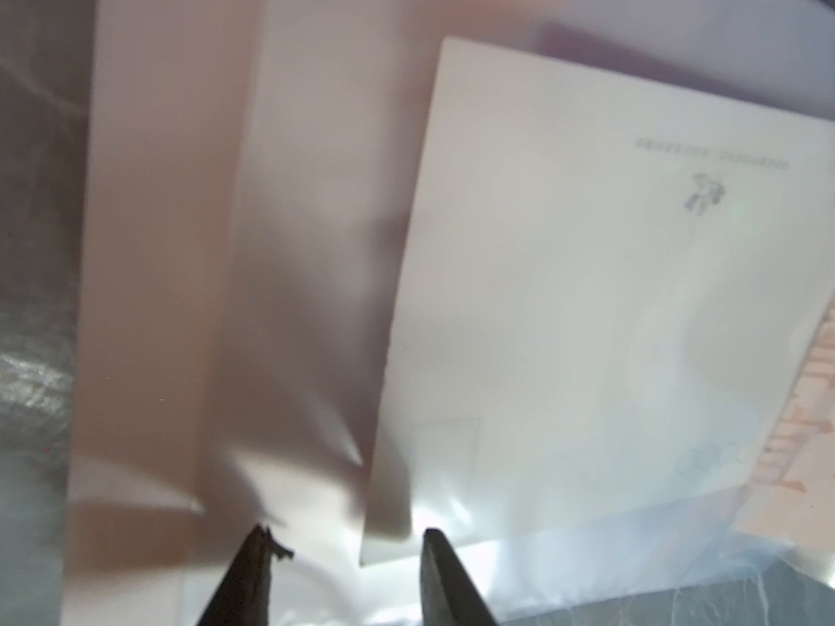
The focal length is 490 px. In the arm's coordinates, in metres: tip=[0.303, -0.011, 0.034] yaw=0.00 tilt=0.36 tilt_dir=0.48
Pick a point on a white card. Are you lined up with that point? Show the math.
White card: pixel (608, 343)
Spot straight below the gripper: (325, 495)
Gap right in the image ≈ 0.064 m
Gap up in the image ≈ 0.031 m
Image right, in the arm's axes = (cos(yaw), sin(yaw)) = (cos(0.00), sin(0.00)) = (1.000, 0.000)
Image up, in the arm's axes = (-sin(yaw), cos(yaw)) = (0.000, 1.000)
Move = gap right · image right + gap up · image up = 0.064 · (1.000, 0.000) + 0.031 · (0.000, 1.000) = (0.064, 0.031) m
Goal = tip + move = (0.303, -0.011) + (0.064, 0.031) = (0.367, 0.020) m
Distance to move = √(0.064² + 0.031²) = 0.071 m
Lined up (within 0.02 m)? 0.071 ≥ 0.02, so no
